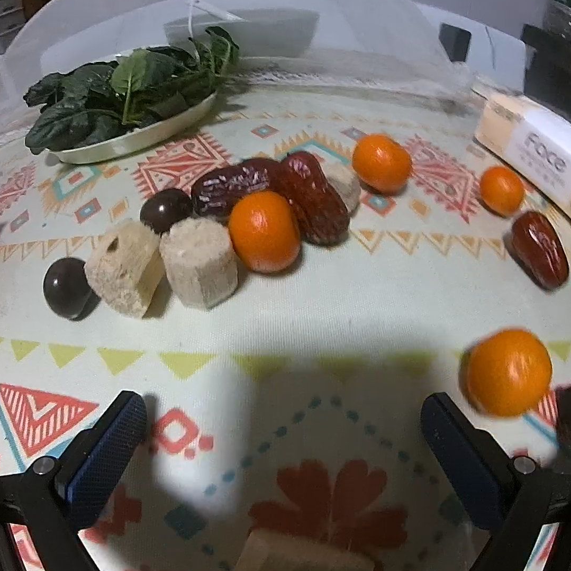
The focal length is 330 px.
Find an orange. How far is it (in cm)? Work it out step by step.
Pixel: (263, 225)
Endpoints: (252, 193), (276, 271)
Span in the image = √((276 - 252)² + (271 - 193)²) = 82 px
Real span ≈ 3.4 cm
Depth = focal length · real span / span in the image = 330 · 3.4 / 82 = 13.7 cm
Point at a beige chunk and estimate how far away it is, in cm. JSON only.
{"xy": [125, 270], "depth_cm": 11.2}
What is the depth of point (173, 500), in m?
0.093
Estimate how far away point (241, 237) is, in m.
0.126
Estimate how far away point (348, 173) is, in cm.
15.4
